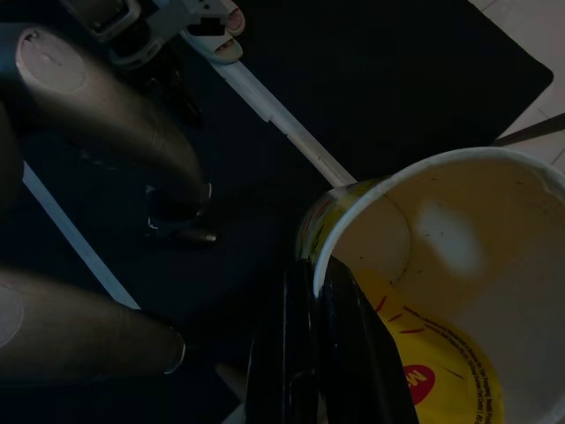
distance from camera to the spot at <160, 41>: 346mm
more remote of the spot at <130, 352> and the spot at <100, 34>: The spot at <130, 352>
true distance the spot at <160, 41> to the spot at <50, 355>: 303mm
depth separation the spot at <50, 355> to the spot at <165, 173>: 66mm
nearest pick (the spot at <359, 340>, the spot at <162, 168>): The spot at <359, 340>
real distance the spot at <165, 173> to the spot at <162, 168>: 15mm
